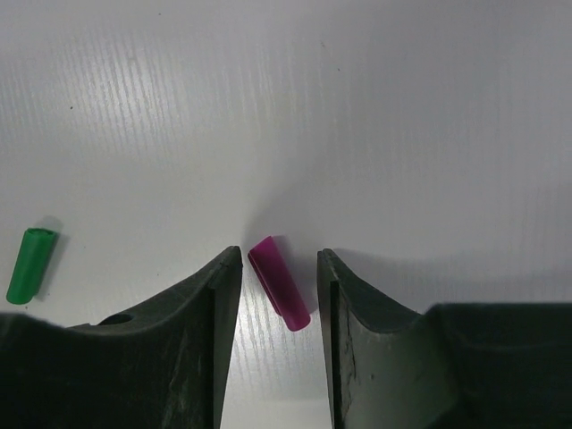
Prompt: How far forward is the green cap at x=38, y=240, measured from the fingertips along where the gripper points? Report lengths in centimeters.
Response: approx. 1.1 cm

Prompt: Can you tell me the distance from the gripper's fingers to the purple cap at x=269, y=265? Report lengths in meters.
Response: approx. 0.009 m

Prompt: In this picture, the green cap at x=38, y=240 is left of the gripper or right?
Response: left

